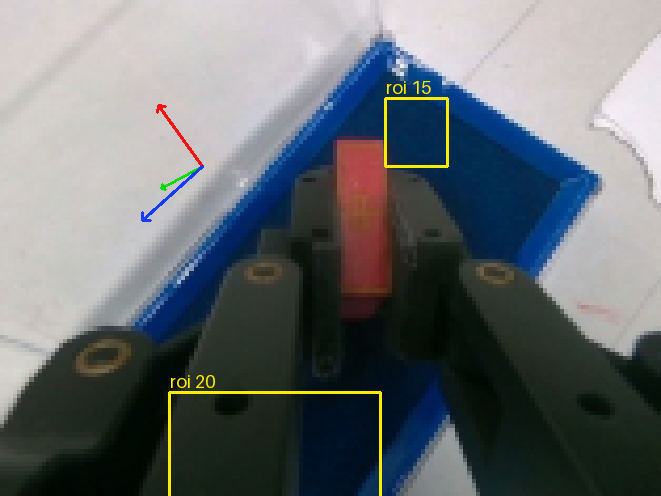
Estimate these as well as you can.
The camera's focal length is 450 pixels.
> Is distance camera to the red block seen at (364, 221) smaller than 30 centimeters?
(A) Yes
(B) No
(A)
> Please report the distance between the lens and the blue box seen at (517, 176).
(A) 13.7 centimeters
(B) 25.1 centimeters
(A)
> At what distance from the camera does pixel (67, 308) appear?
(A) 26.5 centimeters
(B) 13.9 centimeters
(B)
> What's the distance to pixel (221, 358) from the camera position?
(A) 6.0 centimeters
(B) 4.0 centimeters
(A)
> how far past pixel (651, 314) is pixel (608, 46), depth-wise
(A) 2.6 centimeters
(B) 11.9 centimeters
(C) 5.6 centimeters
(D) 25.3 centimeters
(A)
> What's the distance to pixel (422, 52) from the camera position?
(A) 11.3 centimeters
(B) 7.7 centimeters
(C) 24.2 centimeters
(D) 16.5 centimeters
(D)
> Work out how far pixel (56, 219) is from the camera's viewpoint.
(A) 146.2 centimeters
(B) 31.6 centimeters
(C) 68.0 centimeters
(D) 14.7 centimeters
(D)
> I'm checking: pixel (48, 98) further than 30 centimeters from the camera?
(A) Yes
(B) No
(B)
